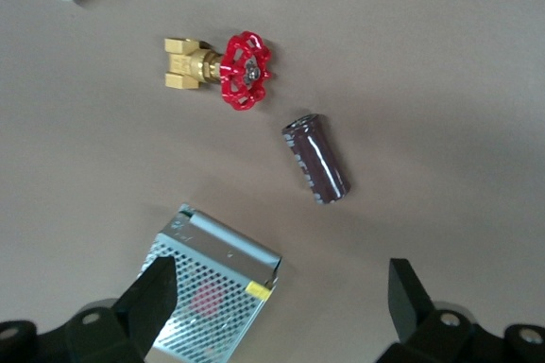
In a y-up frame laid over the photo, is the y component of the offset vector from the dark brown electrolytic capacitor toward the red-handled brass valve negative or positive?
Answer:
positive
Suppose the red-handled brass valve is centered in the frame; which way should the camera turn to center the dark brown electrolytic capacitor instead, left or right?
Answer:
right
If a vertical crop line were drawn between the red-handled brass valve and the dark brown electrolytic capacitor, which side, right or left, should you keep to retain the red-handled brass valve?
Answer:
left
